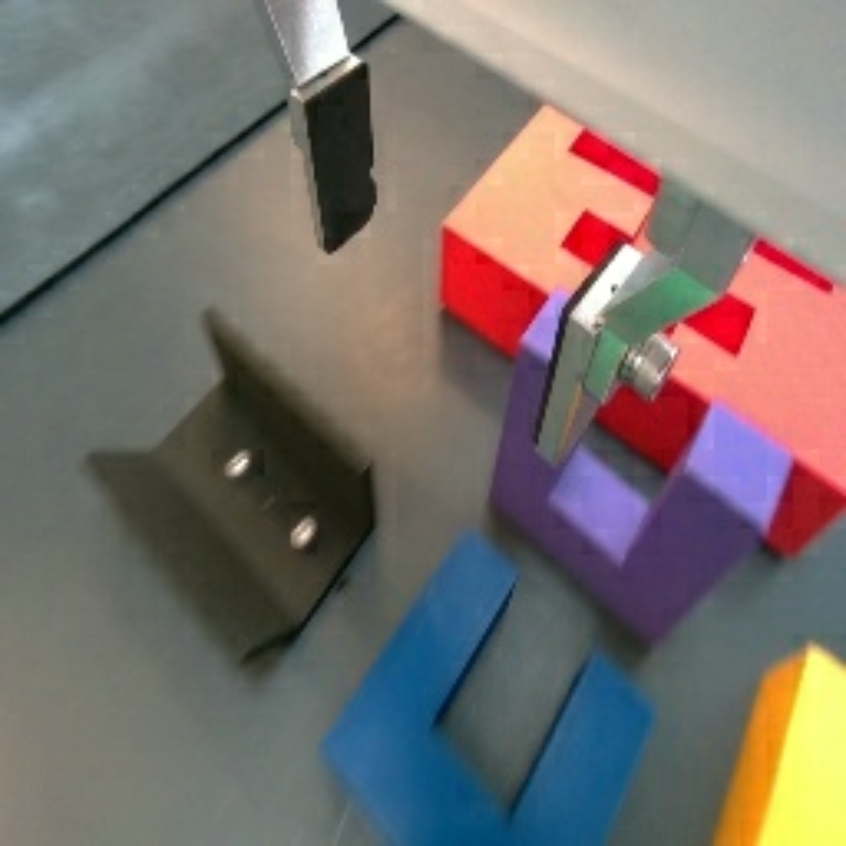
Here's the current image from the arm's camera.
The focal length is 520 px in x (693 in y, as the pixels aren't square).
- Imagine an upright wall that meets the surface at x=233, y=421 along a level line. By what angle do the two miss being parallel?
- 90 deg
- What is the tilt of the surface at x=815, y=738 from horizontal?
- 1 deg
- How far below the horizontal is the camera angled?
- 55 deg
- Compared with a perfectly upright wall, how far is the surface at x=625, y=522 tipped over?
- 89 deg
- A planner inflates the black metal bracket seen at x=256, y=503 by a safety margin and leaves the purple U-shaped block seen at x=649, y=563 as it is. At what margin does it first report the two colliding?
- 0.06 m
